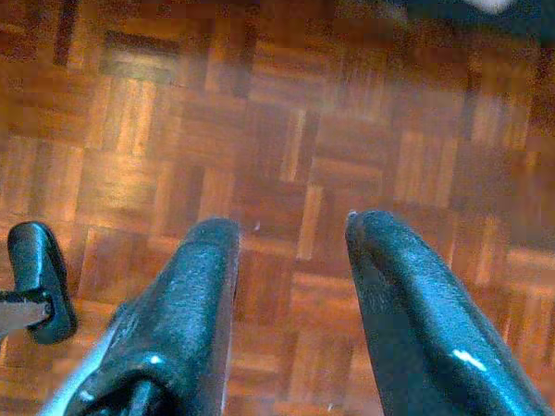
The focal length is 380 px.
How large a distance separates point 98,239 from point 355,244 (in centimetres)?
64.4

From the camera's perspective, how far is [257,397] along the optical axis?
2.284 feet

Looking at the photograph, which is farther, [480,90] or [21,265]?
[480,90]

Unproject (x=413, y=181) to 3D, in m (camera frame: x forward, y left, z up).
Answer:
(0.703, -0.256, 0.050)

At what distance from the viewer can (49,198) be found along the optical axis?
63.2cm

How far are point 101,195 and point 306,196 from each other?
0.362m

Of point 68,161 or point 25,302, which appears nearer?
point 25,302

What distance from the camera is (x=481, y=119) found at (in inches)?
28.12

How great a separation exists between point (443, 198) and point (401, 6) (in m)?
0.367

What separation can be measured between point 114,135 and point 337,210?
1.367 ft

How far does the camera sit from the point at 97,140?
2.075 feet

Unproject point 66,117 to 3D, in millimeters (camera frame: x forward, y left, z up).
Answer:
(625, 363, 155)

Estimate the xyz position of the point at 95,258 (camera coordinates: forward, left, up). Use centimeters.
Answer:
(64.4, 32.0, -8.9)

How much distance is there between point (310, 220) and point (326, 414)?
375mm

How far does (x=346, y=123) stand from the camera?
68.2cm

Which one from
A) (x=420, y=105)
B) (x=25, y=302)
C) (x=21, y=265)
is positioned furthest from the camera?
(x=420, y=105)

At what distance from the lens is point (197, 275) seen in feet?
0.211

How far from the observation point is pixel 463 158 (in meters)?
0.714

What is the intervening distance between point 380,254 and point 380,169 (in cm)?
64.7

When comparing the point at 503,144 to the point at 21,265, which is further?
the point at 503,144

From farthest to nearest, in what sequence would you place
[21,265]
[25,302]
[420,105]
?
1. [420,105]
2. [21,265]
3. [25,302]

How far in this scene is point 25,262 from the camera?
1.961 feet

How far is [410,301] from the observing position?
63mm
